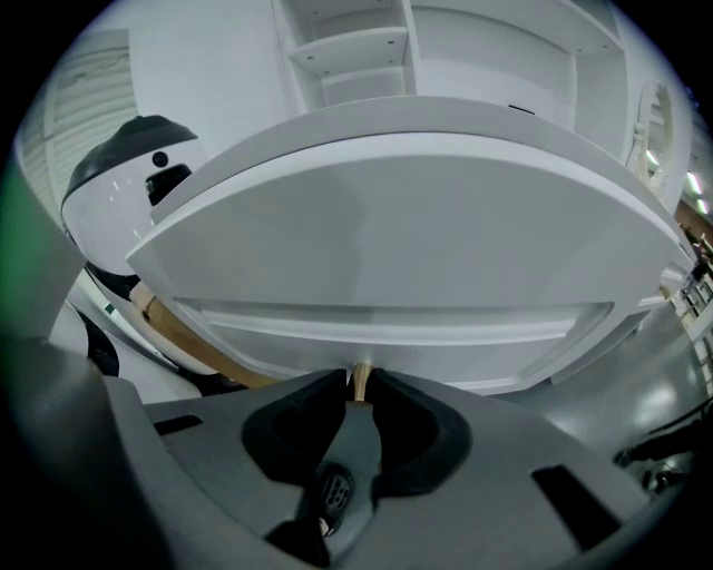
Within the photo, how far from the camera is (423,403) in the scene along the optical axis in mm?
61

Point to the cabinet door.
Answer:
(390,325)

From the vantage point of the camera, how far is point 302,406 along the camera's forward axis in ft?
0.209

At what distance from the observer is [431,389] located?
7.2 centimetres

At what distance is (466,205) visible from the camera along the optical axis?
0.038m

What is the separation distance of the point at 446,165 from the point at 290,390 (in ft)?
0.342

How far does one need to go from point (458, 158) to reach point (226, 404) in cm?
11.1

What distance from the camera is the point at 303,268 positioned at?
2.66 inches

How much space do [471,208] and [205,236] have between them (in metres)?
0.109

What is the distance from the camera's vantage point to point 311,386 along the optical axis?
0.077 m

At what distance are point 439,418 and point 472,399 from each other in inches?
0.83

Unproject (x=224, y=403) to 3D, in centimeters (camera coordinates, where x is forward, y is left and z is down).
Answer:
(4.9, 5.5, 4.8)

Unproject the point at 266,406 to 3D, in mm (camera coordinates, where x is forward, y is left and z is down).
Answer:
(54, 37, 48)

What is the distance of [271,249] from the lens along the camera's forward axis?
0.064 m

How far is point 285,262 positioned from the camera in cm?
6.7
